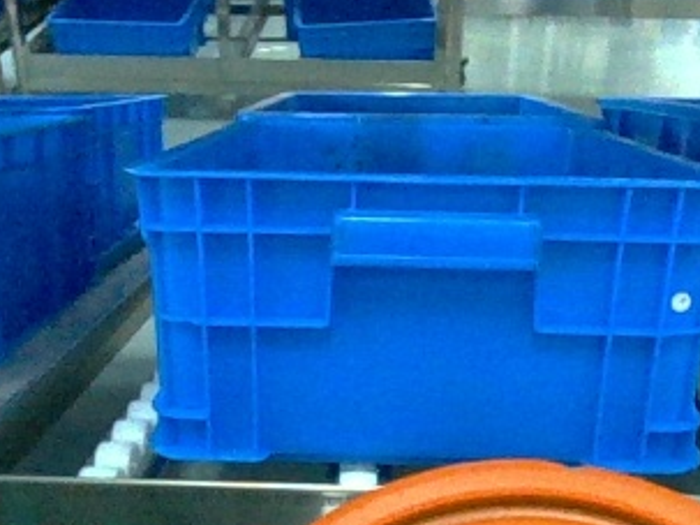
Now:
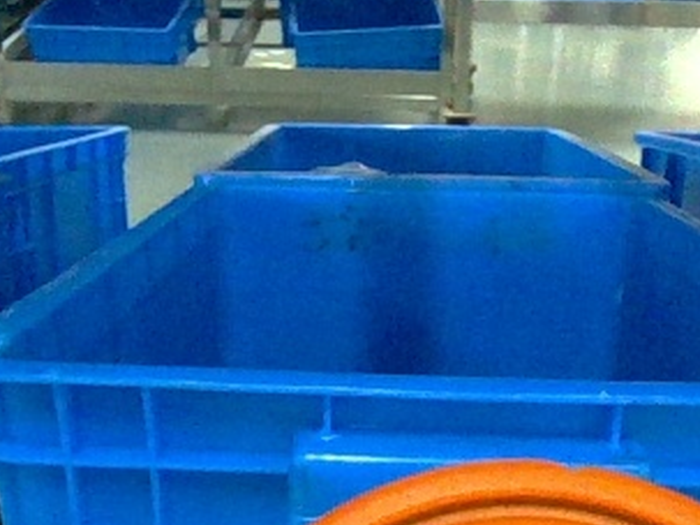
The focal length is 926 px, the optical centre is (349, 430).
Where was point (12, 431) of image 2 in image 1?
[162, 214]
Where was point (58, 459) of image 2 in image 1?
[193, 227]
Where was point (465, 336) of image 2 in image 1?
hidden
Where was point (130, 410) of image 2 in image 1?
[236, 197]
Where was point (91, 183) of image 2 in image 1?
[138, 140]
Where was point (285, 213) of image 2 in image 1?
[307, 143]
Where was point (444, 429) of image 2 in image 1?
[421, 205]
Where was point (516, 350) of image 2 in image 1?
hidden
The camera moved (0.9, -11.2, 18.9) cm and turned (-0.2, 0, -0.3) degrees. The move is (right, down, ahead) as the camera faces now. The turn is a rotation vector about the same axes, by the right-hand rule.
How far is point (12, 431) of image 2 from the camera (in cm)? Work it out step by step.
Same point in image 1: (162, 214)
Lens distortion: small
Corrected for the turn = (162, 214) rotated by (0.2, 0, 0.3) degrees = (163, 210)
Disparity in y = 210 − 431 = -221 px
Pixels from centre = 210 − 430 = -220 px
Depth = (focal length × move down − pixels from centre × move ahead) / disparity = (926 × (-11.2) − (-220) × 18.9) / (-221) = (-10371.2 − (-4158)) / (-221) = -6213.2 / (-221) = 28.1 cm
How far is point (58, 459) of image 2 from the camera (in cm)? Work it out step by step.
Same point in image 1: (193, 227)
Lens distortion: small
Corrected for the turn = (193, 227) rotated by (0.2, 0, 0.3) degrees = (194, 223)
Disparity in y = 223 − 459 = -236 px
Pixels from centre = 223 − 430 = -207 px
Depth = (focal length × move down − pixels from centre × move ahead) / disparity = (926 × (-11.2) − (-207) × 18.9) / (-236) = (-10371.2 − (-3912.3)) / (-236) = -6458.9 / (-236) = 27.4 cm
